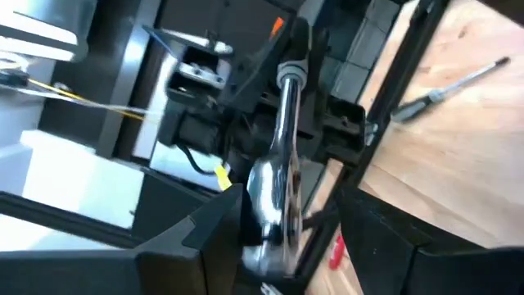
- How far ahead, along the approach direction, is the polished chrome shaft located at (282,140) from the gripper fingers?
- 23 millimeters
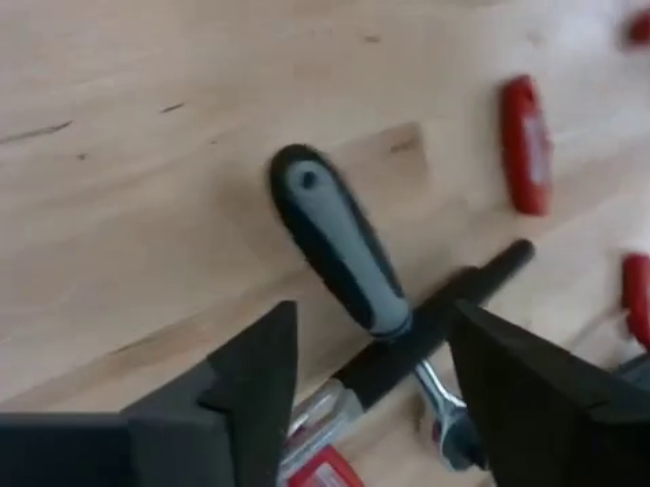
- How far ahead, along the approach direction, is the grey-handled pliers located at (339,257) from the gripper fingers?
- 40 millimeters
